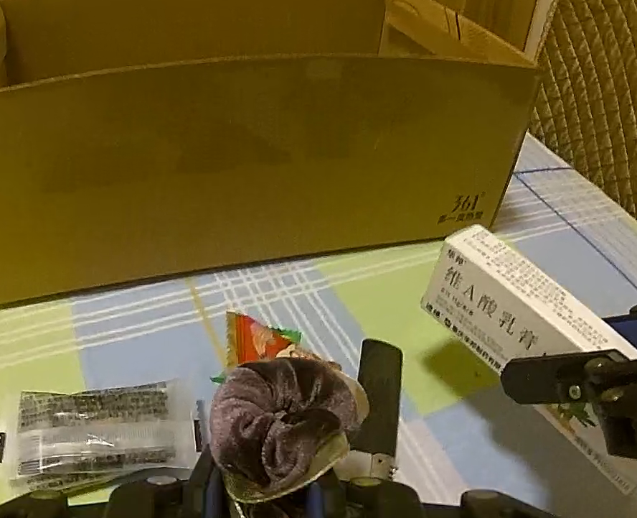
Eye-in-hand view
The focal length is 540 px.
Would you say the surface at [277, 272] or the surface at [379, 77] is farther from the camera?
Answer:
surface at [277, 272]
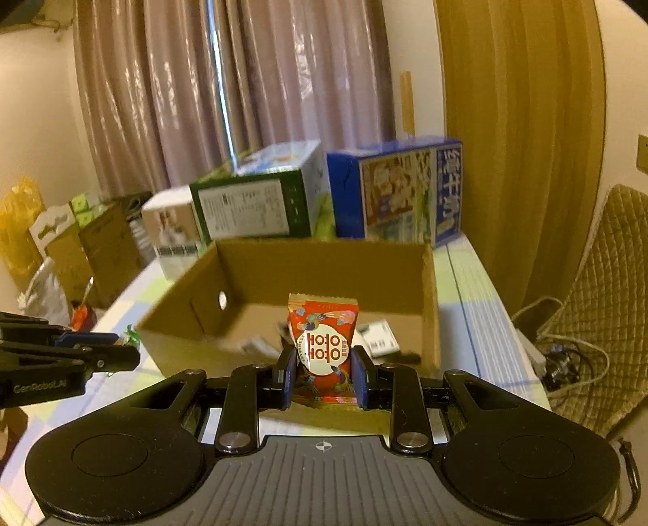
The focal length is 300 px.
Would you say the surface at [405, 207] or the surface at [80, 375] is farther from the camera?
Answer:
surface at [405, 207]
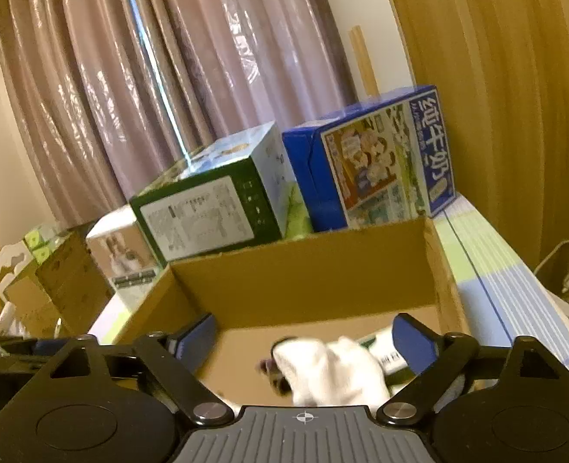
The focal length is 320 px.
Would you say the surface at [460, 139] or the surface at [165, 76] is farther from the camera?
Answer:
surface at [165, 76]
